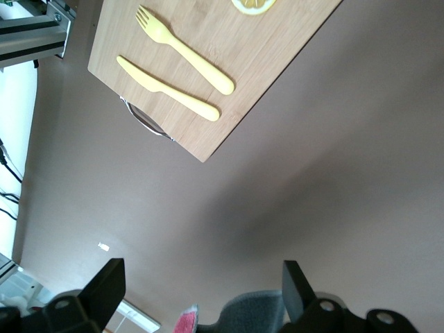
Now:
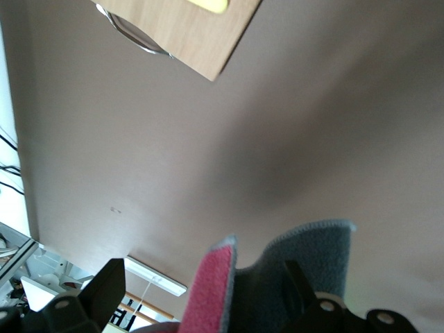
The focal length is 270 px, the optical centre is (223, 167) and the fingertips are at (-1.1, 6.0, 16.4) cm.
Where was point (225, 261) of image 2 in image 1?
[190, 323]
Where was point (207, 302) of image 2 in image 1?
out of view
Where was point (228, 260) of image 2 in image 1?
[192, 323]
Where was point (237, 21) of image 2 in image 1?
[225, 128]
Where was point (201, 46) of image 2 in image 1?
[197, 138]
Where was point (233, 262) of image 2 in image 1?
[195, 325]
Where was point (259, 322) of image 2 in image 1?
out of view
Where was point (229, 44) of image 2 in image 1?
[218, 141]
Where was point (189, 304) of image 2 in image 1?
out of view
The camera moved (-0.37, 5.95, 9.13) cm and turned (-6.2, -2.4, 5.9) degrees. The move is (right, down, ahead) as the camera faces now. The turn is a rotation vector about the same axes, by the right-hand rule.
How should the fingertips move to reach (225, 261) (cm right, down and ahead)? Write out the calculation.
Same point in image 1: (190, 323)
Lens distortion: small, but there's too little parallax to triangulate reliably
Estimated depth ≈ 16.7 cm
Right of the camera = (x − centre x) × depth / focal length = (225 − 223) × 16.7 / 270 = 0.1 cm
Down from the camera = (y − centre y) × depth / focal length = (261 − 167) × 16.7 / 270 = 5.8 cm
From the fingertips = (right, down, depth) − fingertips = (0.1, 5.8, 16.7) − (-1.1, 6.0, 16.4) = (1.2, -0.2, 0.3) cm
Between the fingers? yes
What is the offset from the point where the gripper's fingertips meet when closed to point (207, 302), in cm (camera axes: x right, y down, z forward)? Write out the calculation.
Same point in image 1: out of view, so can't triangulate
Estimated depth ≈ 14.7 cm
Right of the camera = (x − centre x) × depth / focal length = (207 − 223) × 14.7 / 270 = -0.9 cm
Down from the camera = (y − centre y) × depth / focal length = (302 − 167) × 14.7 / 270 = 7.3 cm
From the fingertips = (right, down, depth) − fingertips = (-0.9, 7.3, 14.7) − (-1.1, 6.0, 16.4) = (0.2, 1.3, -1.7) cm
Between the fingers? maybe
